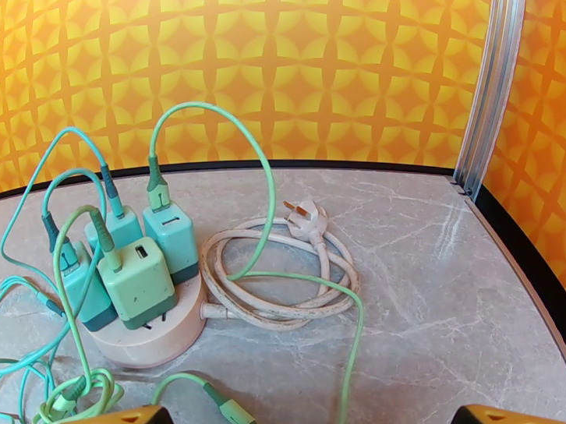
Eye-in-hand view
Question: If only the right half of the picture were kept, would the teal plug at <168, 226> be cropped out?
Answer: Yes.

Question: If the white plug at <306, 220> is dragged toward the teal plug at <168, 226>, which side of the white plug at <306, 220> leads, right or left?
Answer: Left.

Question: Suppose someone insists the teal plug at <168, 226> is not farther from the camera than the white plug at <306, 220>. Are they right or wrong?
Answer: Right.

